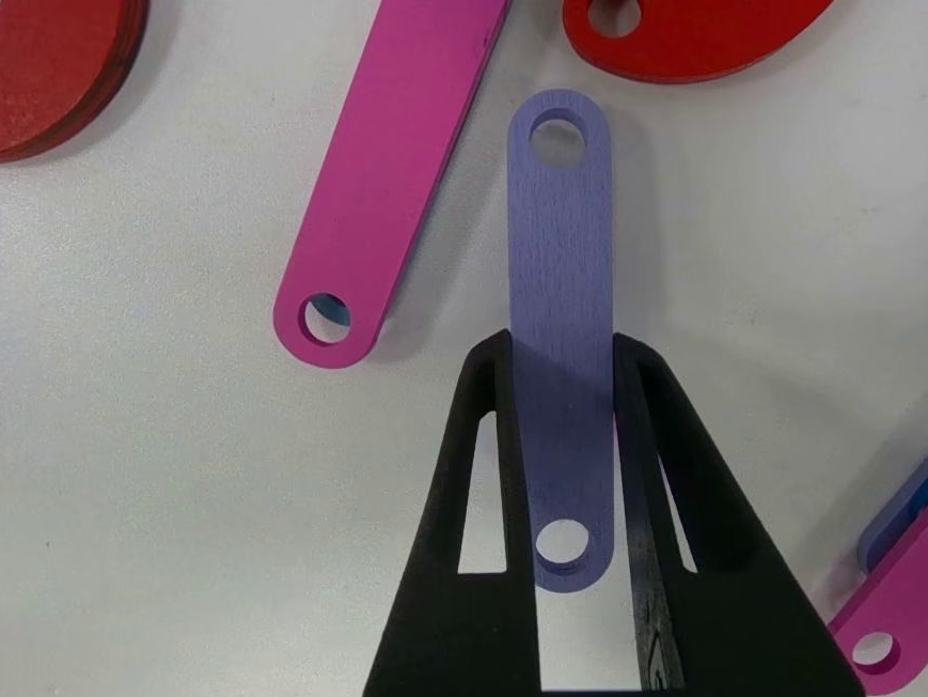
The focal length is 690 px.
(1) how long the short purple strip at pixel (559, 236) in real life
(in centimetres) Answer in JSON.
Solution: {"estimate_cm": 8.9}
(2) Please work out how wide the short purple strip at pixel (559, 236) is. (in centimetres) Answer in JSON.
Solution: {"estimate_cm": 1.7}
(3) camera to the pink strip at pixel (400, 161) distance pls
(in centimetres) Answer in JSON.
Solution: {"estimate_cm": 12.2}
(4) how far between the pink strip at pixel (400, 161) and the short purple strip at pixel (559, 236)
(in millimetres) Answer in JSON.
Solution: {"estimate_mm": 32}
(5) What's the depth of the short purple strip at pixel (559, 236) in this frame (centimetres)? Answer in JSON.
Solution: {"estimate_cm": 11.6}
